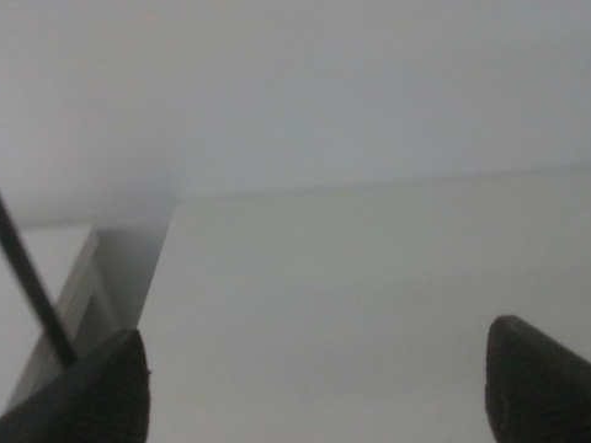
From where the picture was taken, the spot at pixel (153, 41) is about 0.60 m away.
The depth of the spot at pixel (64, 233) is 0.71 m.
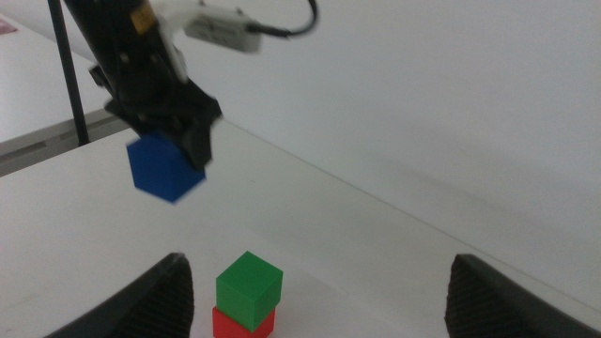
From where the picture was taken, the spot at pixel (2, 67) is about 1.01 m away.
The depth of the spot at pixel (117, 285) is 0.55 m.
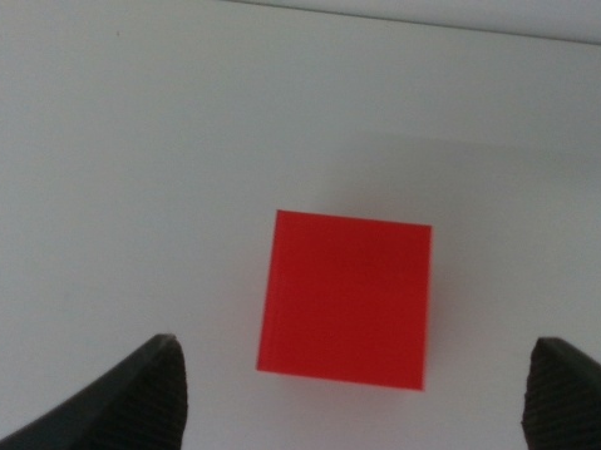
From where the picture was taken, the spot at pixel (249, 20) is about 0.25 m away.
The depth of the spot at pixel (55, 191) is 0.24 m.
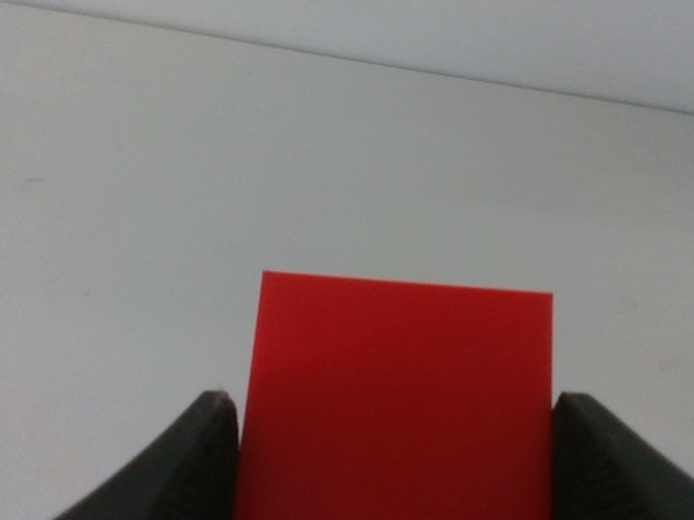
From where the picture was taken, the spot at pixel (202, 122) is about 0.40 m away.
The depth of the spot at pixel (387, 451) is 0.11 m.
